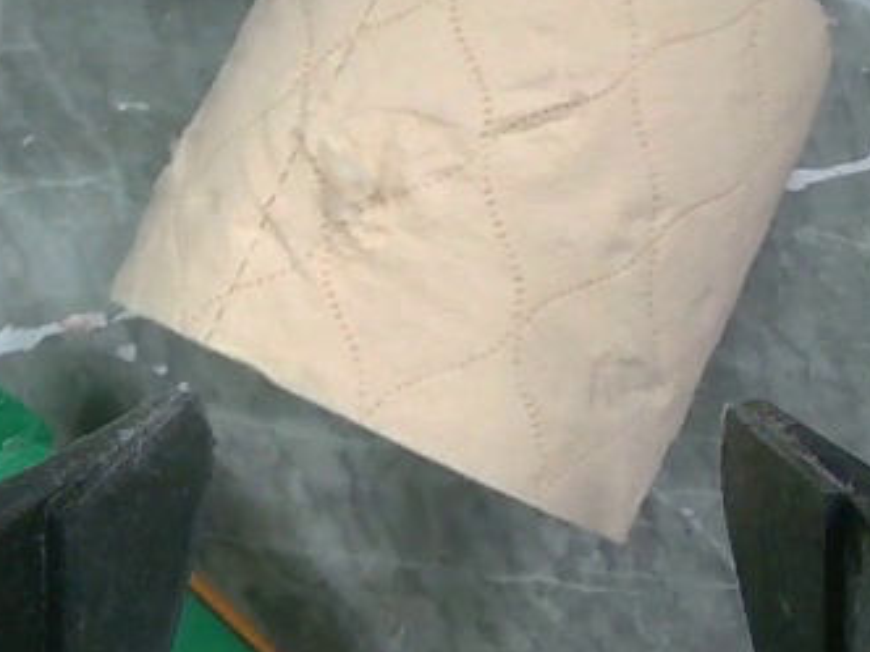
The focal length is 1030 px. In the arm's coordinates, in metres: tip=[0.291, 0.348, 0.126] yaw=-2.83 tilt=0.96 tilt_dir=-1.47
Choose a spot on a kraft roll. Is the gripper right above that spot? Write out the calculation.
Kraft roll: pixel (470, 187)
Where the gripper would land: (460, 401)
Offset right in the picture ≈ 0.001 m
Offset up in the picture ≈ 0.034 m
Picture right, in the arm's axes = (cos(yaw), sin(yaw)) = (cos(-2.83), sin(-2.83)) = (-0.952, -0.307)
Picture up, in the arm's axes = (-sin(yaw), cos(yaw)) = (0.307, -0.952)
Move = offset right × picture right + offset up × picture up = 0.001 × (-0.952, -0.307) + 0.034 × (0.307, -0.952) = (0.009, -0.033) m
Goal = tip + move = (0.291, 0.348) + (0.009, -0.033) = (0.300, 0.315) m
Distance to move = √(0.009² + (-0.033)²) = 0.034 m
Lined up (within 0.02 m)? 0.034 ≥ 0.02, so no
